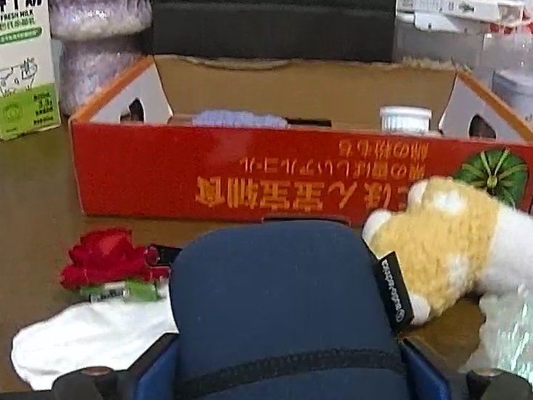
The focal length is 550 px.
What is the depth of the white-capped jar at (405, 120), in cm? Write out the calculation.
Physical size ≈ 4.0 cm
Endpoints: (380, 120), (431, 120)
Size in the image = 431 − 380 = 51 px
Depth = focal length × physical size / size in the image = 550 × 4.0 / 51 = 43.1 cm
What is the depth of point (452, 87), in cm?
54.9
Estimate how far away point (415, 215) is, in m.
0.282
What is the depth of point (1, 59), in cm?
48.1
